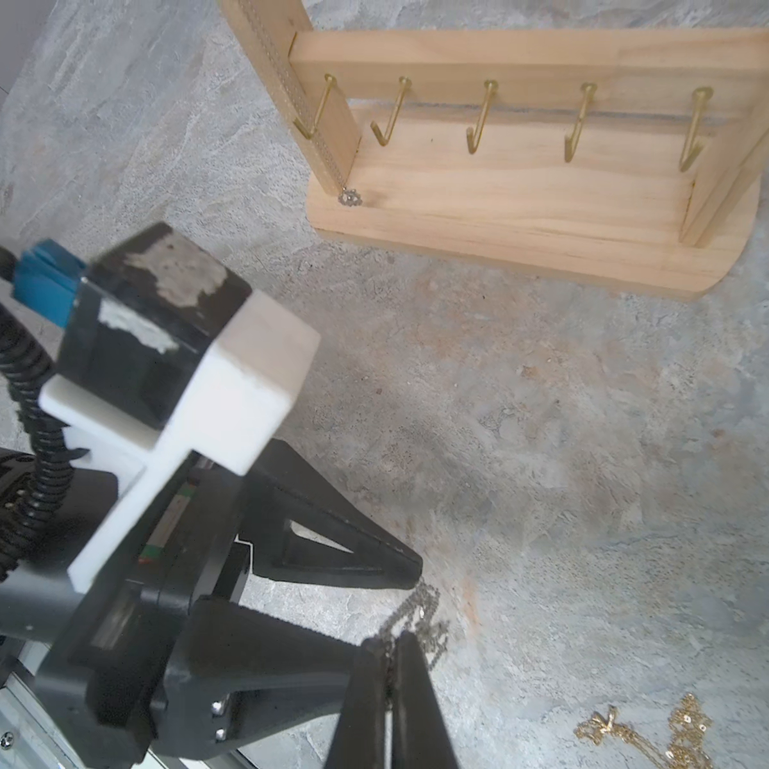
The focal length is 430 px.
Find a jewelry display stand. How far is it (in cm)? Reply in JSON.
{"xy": [463, 172], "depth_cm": 27.1}
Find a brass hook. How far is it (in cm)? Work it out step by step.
Pixel: (492, 84)
Edge pixels: (468, 150), (491, 79)
Apparent size = √((491 - 468)² + (150 - 79)²) = 75 px
Physical size ≈ 3.3 cm
Distance from the camera = focal length · physical size / apparent size = 430 · 3.3 / 75 = 18.9 cm
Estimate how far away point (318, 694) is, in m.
0.143
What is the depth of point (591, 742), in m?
0.209
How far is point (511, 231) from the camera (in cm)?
25.6
